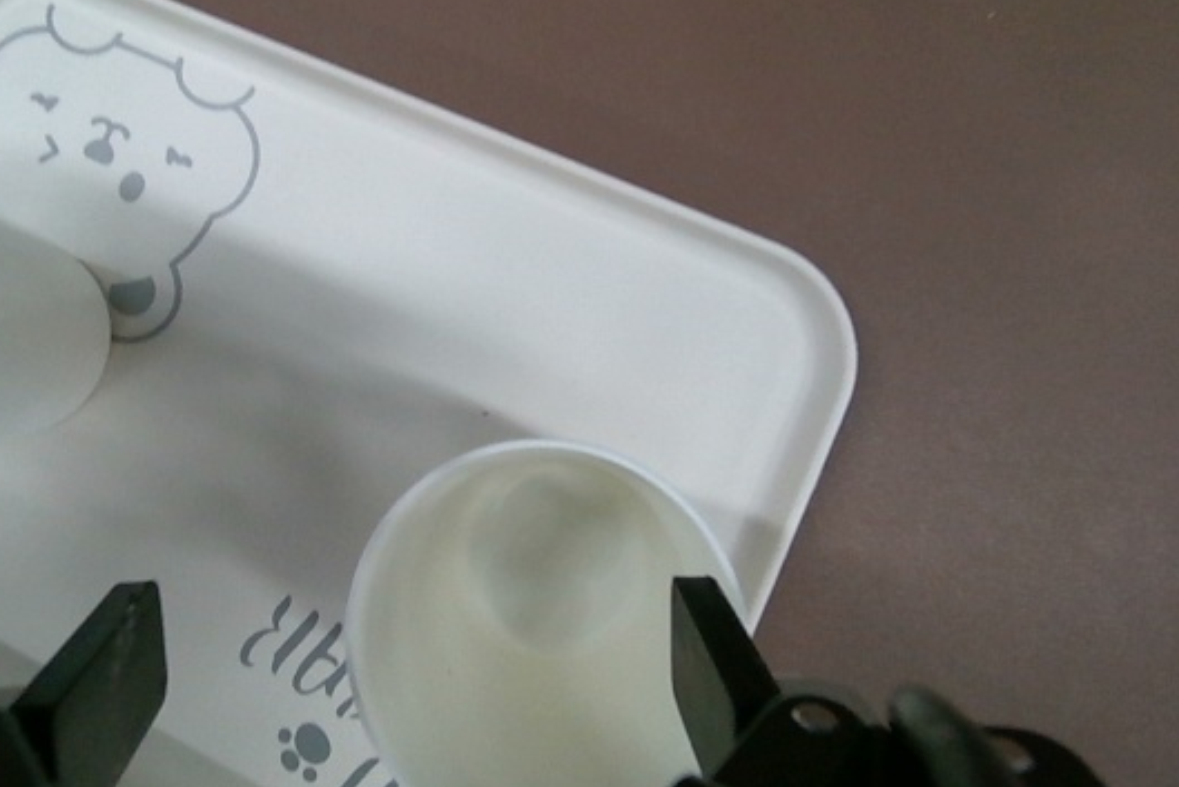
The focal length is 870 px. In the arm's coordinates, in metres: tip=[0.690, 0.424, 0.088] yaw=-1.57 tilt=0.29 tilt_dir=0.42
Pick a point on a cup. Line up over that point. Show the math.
Cup: pixel (509, 596)
Where the gripper would land: (469, 529)
Offset right in the image ≈ 0.011 m
Offset up in the image ≈ -0.018 m
Image right, in the arm's axes = (cos(yaw), sin(yaw)) = (cos(-1.57), sin(-1.57)) = (0.001, -1.000)
Image up, in the arm's axes = (-sin(yaw), cos(yaw)) = (1.000, 0.001)
Move = offset right · image right + offset up · image up = 0.011 · (0.001, -1.000) + (-0.018) · (1.000, 0.001) = (-0.018, -0.011) m
New position = tip + move = (0.690, 0.424) + (-0.018, -0.011) = (0.672, 0.413) m
Distance to move = √((-0.018)² + (-0.011)²) = 0.021 m
Lined up already (within 0.02 m)? 0.021 ≥ 0.02, so no
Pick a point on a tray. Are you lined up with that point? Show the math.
Tray: pixel (366, 286)
Where the gripper would land: (469, 529)
Offset right in the image ≈ -0.031 m
Offset up in the image ≈ 0.071 m
Image right, in the arm's axes = (cos(yaw), sin(yaw)) = (cos(-1.57), sin(-1.57)) = (0.001, -1.000)
Image up, in the arm's axes = (-sin(yaw), cos(yaw)) = (1.000, 0.001)
Move = offset right · image right + offset up · image up = -0.031 · (0.001, -1.000) + 0.071 · (1.000, 0.001) = (0.071, 0.031) m
New position = tip + move = (0.690, 0.424) + (0.071, 0.031) = (0.761, 0.455) m
Distance to move = √(0.071² + 0.031²) = 0.077 m
Lined up (within 0.02 m)? 0.077 ≥ 0.02, so no
